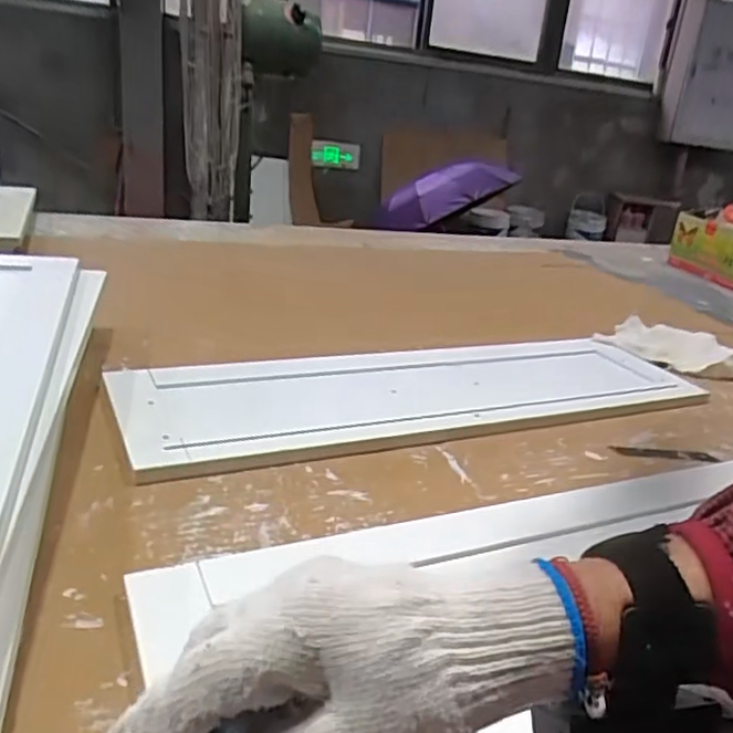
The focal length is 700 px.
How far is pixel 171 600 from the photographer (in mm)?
376

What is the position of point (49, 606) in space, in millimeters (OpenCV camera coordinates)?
(-169, 128, 381)

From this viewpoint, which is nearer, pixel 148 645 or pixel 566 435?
pixel 148 645

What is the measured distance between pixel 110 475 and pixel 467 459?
0.275m

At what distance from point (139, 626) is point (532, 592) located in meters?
0.222

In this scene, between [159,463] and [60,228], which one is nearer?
[159,463]

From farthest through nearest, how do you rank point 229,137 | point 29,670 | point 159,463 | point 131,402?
1. point 229,137
2. point 131,402
3. point 159,463
4. point 29,670

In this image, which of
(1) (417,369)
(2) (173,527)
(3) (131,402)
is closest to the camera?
(2) (173,527)

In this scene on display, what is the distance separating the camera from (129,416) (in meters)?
0.569

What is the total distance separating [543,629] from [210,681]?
4.17 inches

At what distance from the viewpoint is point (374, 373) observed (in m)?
0.719

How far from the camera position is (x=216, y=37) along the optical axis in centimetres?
145.4

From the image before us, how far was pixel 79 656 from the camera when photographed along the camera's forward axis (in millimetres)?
350

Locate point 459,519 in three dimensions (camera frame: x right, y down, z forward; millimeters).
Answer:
(63, 104, 472)

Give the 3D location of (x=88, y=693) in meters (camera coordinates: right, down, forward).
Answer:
(-0.129, 0.153, 0.329)

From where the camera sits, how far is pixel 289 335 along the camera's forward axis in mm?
1308

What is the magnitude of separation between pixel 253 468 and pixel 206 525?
0.076m

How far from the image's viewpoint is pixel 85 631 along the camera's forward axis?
0.365 metres

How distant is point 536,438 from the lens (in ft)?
2.078

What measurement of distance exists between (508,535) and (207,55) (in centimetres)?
142.3

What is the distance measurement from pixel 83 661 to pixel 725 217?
4.987 feet

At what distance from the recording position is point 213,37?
4.780ft

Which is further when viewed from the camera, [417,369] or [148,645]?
[417,369]
